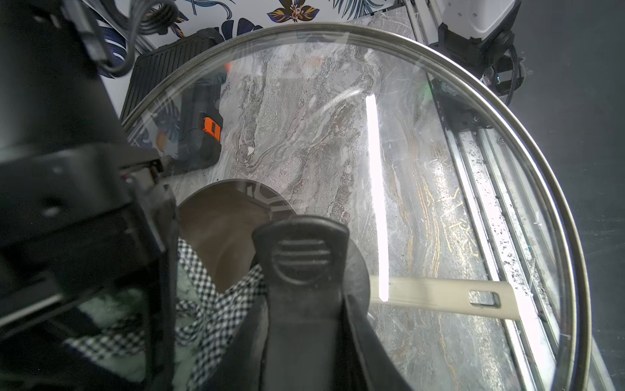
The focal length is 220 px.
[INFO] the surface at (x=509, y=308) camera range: 19.9 cm
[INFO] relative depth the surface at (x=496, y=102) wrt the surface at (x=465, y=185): -20.5 cm
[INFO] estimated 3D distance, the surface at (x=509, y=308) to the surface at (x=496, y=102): 17.5 cm
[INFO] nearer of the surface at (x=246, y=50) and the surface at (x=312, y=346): the surface at (x=312, y=346)
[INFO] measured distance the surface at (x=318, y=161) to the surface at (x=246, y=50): 26.8 cm
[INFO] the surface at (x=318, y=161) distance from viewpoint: 42.5 cm
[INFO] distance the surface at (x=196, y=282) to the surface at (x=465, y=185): 40.6 cm
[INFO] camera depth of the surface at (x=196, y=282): 9.9 cm
